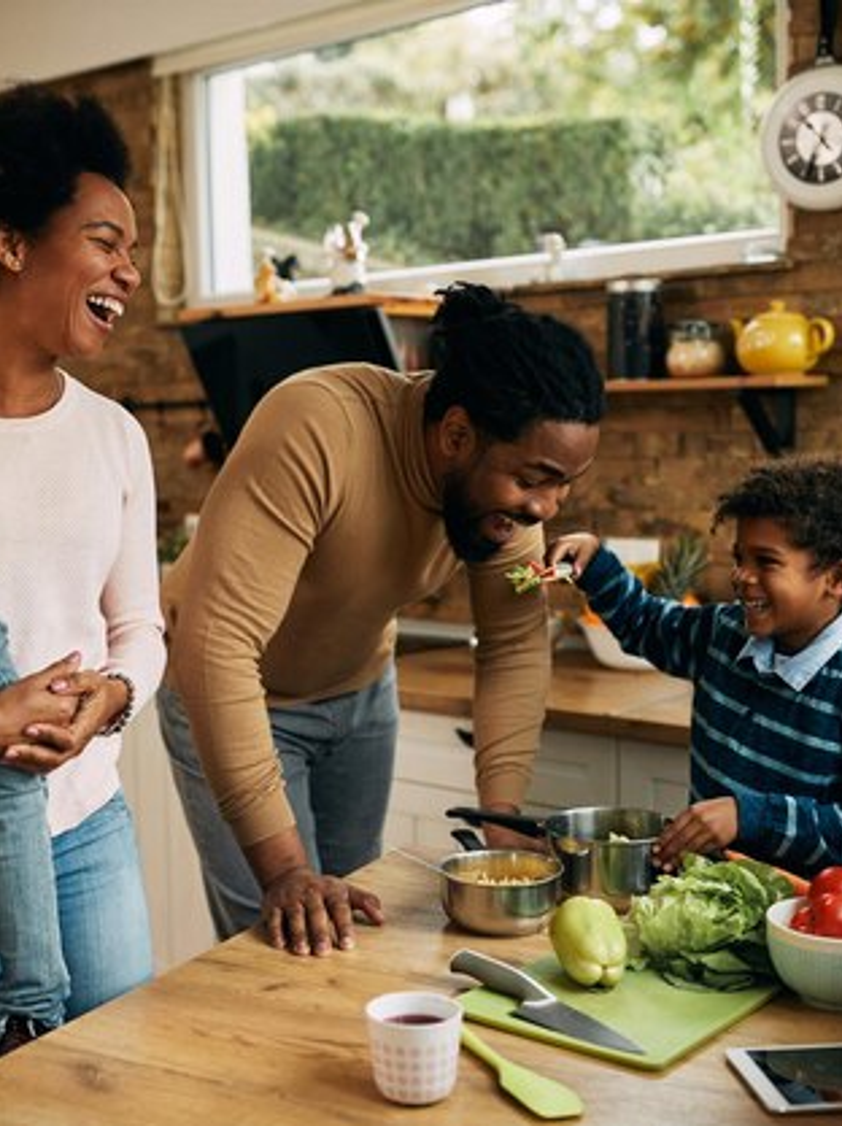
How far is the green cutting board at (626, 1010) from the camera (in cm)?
131.4
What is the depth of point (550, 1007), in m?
1.31
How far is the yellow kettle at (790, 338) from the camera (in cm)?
289.5
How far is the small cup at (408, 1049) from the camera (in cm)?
114.7
